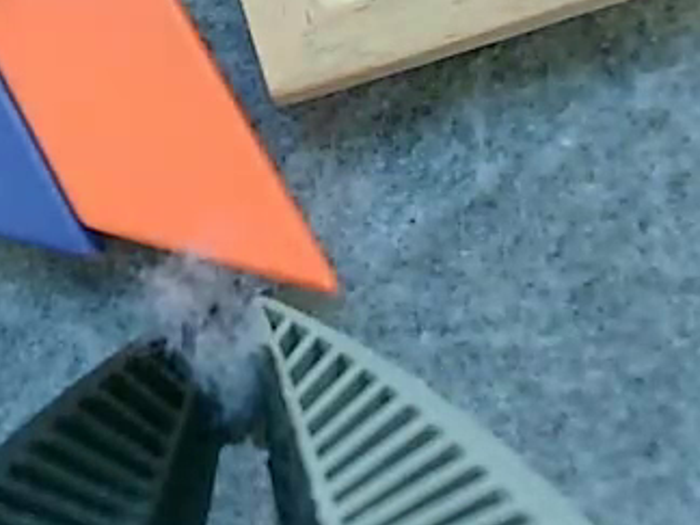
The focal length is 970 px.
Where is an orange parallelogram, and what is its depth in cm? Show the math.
Location: (117, 85)
Opposite edges: (50, 164), (217, 68)
Apparent span = sqrt((217 - 50)^2 + (164 - 68)^2) = 193 px
Real span ≈ 2.5 cm
Distance from the camera = focal length * real span / apparent span = 970 * 2.5 / 193 = 12.6 cm
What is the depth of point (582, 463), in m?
0.129
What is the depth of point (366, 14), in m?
0.125
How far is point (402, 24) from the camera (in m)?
0.124
